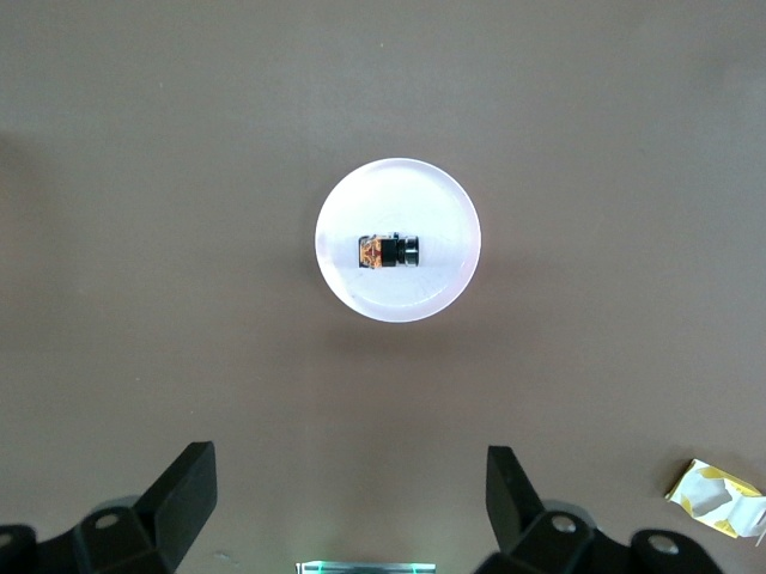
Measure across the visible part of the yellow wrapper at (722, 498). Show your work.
Physical span ≈ 7.5 cm
Opposite edges: (709, 527), (734, 476)
Span in pixels = sqrt((734 - 709)^2 + (527 - 476)^2) = 57 px
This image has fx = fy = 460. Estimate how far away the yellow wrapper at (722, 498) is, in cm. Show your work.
Distance = focal length * physical span / span in pixels = 460 * 7.5 / 57 = 60.5 cm
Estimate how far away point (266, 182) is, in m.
0.516
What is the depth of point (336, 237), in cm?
52.3
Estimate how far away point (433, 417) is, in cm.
58.7
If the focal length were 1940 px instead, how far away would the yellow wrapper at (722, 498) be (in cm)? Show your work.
Distance = focal length * physical span / span in pixels = 1940 * 7.5 / 57 = 255.3 cm
